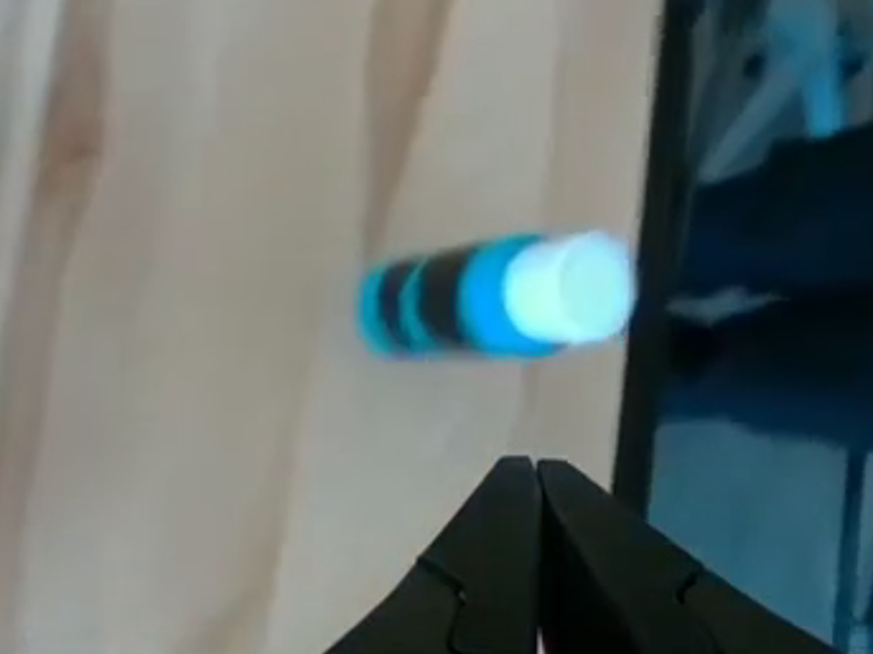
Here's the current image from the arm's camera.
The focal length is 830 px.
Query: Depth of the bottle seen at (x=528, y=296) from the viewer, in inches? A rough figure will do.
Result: 8 inches
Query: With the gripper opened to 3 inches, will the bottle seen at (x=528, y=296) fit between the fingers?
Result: Yes
